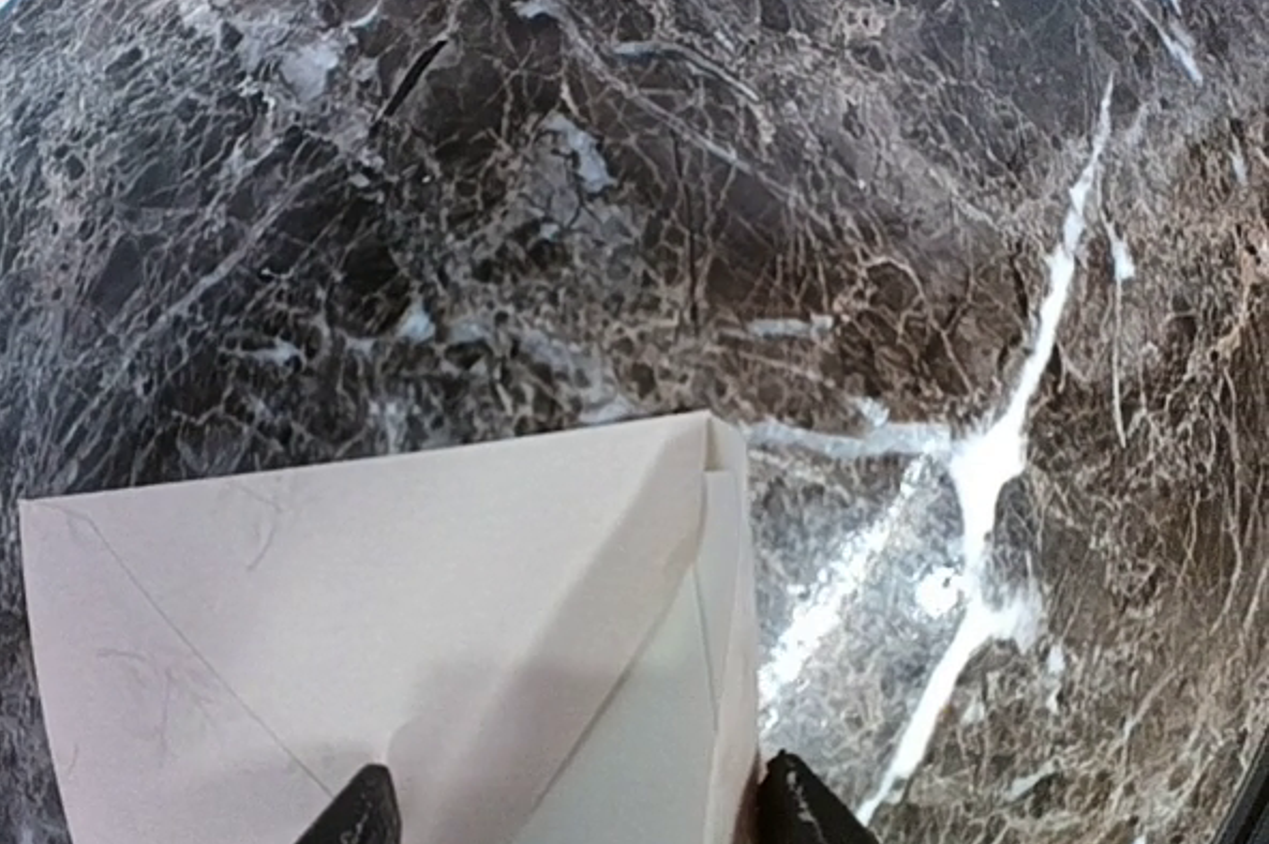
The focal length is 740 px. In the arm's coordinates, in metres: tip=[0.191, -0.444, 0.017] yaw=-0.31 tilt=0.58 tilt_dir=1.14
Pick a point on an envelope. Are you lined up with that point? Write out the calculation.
Envelope: at (513, 620)
Spot straight below the gripper: (580, 790)
Offset right in the picture ≈ -0.008 m
Offset up in the picture ≈ 0.026 m
Picture right, in the arm's axes = (cos(yaw), sin(yaw)) = (cos(-0.31), sin(-0.31)) = (0.952, -0.305)
Picture up, in the arm's axes = (-sin(yaw), cos(yaw)) = (0.305, 0.952)
Move = offset right * picture right + offset up * picture up = -0.008 * (0.952, -0.305) + 0.026 * (0.305, 0.952) = (0.000, 0.027) m
Target = tip + move = (0.191, -0.444) + (0.000, 0.027) = (0.191, -0.417) m
Length of the move = sqrt(0.000^2 + 0.027^2) = 0.027 m
Lined up (within 0.02 m)? 0.027 >= 0.02, so no
